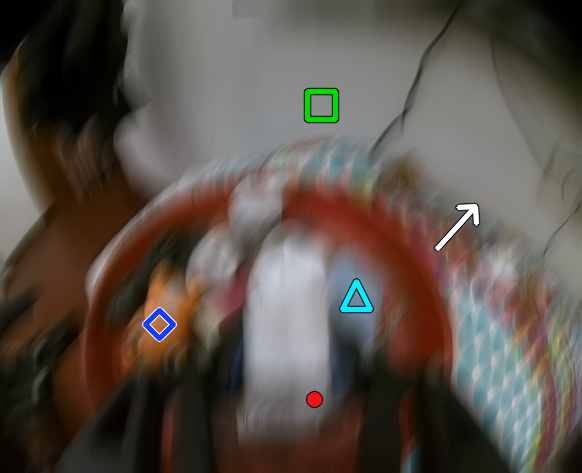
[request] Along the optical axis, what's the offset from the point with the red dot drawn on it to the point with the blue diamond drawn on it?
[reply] 64 millimetres
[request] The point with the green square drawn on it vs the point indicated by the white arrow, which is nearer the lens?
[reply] the point indicated by the white arrow
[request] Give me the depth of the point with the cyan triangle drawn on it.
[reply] 147 millimetres
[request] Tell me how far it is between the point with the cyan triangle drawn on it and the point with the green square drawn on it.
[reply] 353 millimetres
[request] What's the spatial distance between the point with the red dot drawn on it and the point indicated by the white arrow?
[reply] 382 millimetres
